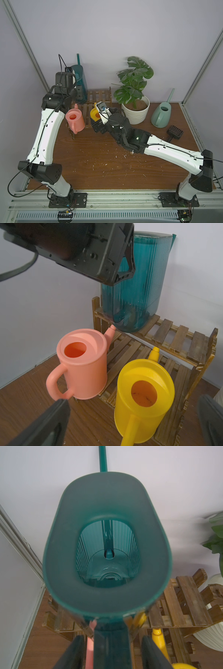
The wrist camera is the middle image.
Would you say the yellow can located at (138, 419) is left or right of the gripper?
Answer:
right
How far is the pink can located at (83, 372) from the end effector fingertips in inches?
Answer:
7.6 inches
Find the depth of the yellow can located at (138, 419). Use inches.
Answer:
7.4 inches
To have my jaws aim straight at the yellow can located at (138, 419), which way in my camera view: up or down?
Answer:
down
